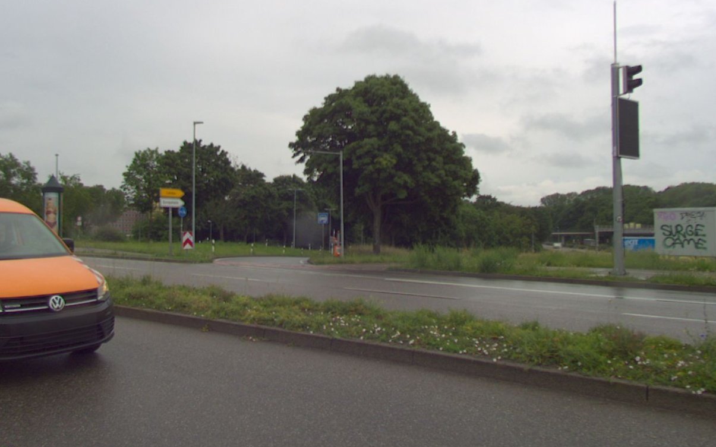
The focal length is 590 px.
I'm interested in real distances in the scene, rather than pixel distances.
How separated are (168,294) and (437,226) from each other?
40595 mm

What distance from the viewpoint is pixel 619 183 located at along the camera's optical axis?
18.3 m

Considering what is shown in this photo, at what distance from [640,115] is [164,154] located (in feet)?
210

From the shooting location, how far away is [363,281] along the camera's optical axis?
55.8 ft

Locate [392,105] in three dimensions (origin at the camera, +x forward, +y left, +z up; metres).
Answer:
(37.59, -2.12, 7.22)

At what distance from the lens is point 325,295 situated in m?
12.4

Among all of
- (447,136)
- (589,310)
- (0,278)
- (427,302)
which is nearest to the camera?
(0,278)

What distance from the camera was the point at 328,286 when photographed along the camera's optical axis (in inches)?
576

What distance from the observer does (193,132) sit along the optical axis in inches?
1489

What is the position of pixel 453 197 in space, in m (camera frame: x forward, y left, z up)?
(42.42, -6.62, 1.79)

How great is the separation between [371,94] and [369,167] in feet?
15.6

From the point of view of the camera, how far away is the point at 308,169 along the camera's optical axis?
39537 mm

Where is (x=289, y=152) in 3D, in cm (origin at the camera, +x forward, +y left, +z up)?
(4405, 519, 522)

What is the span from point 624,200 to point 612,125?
216 centimetres

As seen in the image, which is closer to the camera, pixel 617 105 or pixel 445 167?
pixel 617 105

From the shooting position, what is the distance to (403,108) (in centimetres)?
3747

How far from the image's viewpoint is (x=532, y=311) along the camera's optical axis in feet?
33.8

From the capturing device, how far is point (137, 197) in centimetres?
6773

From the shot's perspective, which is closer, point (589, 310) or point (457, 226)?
point (589, 310)

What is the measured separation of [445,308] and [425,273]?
1234 cm

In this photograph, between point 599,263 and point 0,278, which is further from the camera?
point 599,263

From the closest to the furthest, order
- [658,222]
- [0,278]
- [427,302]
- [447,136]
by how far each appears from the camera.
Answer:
[0,278], [427,302], [658,222], [447,136]

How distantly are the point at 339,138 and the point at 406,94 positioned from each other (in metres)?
6.48
